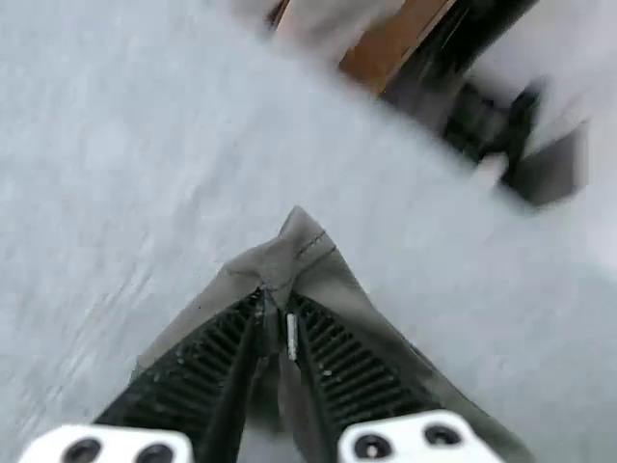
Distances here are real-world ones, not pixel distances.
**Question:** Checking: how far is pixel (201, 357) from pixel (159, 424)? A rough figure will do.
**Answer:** roughly 0.02 meters

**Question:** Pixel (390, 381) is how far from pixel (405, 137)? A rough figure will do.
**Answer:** roughly 0.44 meters

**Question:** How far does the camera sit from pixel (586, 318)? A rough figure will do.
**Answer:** roughly 0.49 meters

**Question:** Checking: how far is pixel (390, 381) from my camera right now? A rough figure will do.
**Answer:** roughly 0.09 meters

